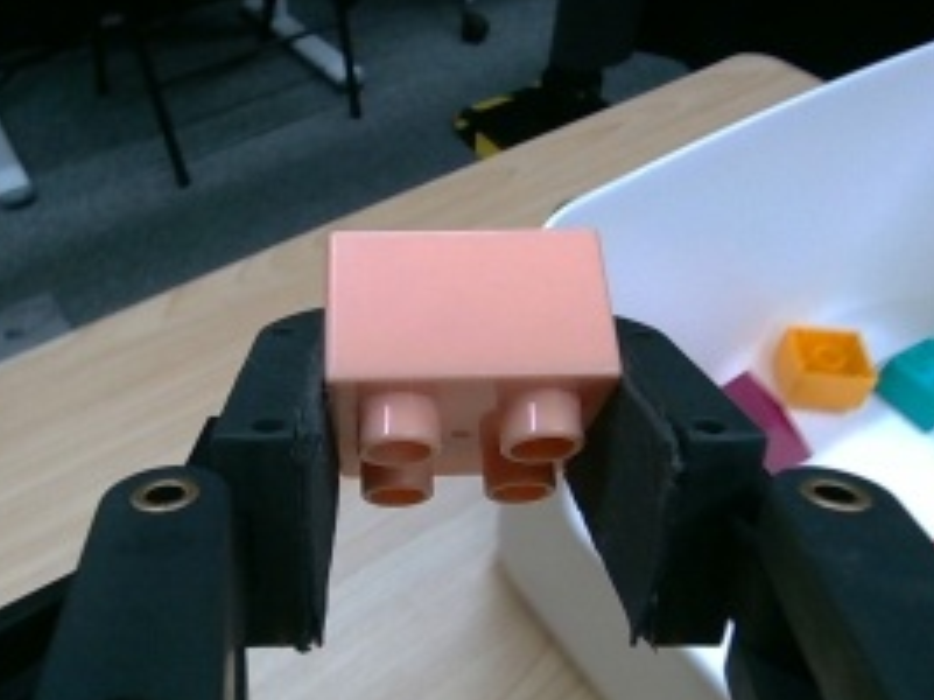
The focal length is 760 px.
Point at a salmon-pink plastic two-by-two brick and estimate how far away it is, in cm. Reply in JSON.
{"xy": [473, 355], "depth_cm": 8.9}
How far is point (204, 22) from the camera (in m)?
2.03
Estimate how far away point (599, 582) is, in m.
0.21
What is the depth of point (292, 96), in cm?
180.9
